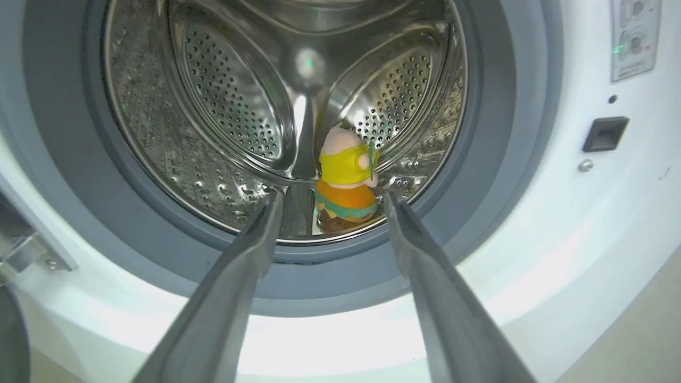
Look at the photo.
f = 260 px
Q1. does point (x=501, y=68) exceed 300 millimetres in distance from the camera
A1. No

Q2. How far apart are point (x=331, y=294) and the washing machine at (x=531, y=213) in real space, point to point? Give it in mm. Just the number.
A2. 180

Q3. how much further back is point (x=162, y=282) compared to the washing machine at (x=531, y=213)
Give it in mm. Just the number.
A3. 37

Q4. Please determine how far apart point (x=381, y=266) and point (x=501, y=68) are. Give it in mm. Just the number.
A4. 186

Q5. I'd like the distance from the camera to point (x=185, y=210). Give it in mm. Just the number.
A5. 290

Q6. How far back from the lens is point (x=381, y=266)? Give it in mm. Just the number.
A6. 250

